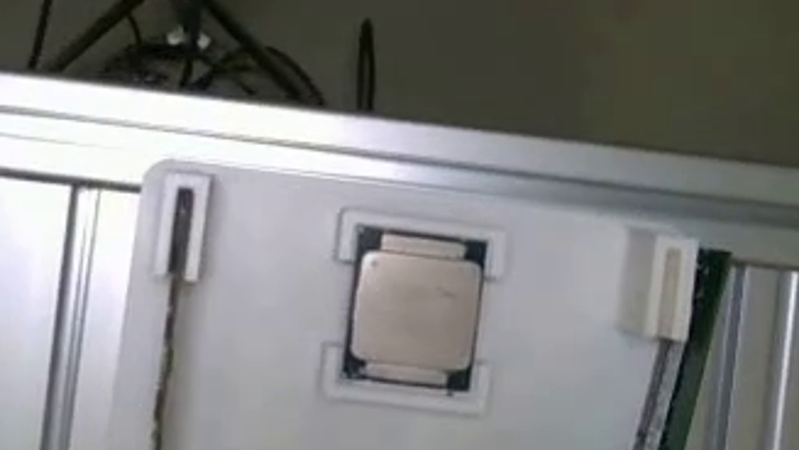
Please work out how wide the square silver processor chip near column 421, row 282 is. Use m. around 0.043m
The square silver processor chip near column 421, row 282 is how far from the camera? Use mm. around 326mm
